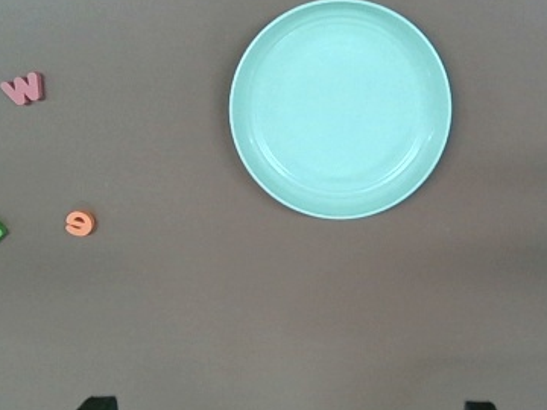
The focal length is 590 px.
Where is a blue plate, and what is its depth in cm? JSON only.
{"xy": [339, 93], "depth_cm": 54.0}
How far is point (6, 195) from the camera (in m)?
0.57
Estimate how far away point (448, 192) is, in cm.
57.3
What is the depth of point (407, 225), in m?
0.58
